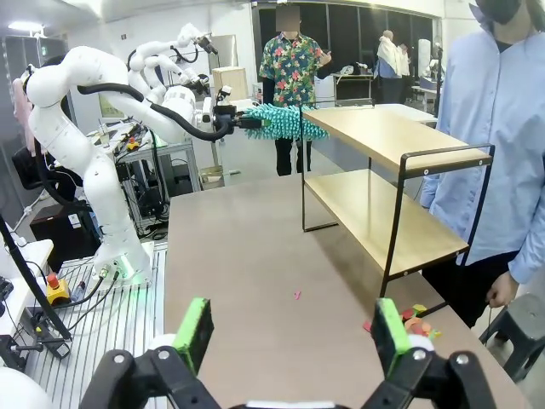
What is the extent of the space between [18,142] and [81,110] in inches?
95.31

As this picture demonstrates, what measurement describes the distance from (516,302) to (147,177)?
304.2 cm

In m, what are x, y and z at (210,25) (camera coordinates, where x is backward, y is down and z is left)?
(-5.520, -3.867, 1.249)

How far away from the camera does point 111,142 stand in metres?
2.334

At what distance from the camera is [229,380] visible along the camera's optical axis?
0.487 meters

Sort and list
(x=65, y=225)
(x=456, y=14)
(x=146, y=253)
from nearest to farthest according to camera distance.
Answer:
1. (x=146, y=253)
2. (x=65, y=225)
3. (x=456, y=14)

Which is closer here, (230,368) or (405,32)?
(230,368)

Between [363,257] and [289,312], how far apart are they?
0.250 meters

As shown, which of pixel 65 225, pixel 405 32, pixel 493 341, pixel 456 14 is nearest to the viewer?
pixel 493 341

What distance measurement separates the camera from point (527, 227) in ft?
1.845

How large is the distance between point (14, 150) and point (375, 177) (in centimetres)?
452.7

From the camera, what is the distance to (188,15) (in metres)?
5.251

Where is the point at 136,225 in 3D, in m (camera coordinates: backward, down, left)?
(-2.462, 0.115, 1.146)

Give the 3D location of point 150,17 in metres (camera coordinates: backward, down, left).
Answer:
(-4.996, -3.912, 2.425)

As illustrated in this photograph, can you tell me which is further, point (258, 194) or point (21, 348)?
point (258, 194)

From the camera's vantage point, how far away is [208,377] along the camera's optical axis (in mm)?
495

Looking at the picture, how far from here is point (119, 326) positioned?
0.767 metres

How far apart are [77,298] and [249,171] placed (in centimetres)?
263.3

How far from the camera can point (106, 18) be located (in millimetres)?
4624

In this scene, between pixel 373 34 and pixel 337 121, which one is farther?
pixel 373 34

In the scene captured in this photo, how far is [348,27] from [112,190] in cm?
702.6

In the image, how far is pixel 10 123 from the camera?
300.8cm

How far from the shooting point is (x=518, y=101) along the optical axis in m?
0.469
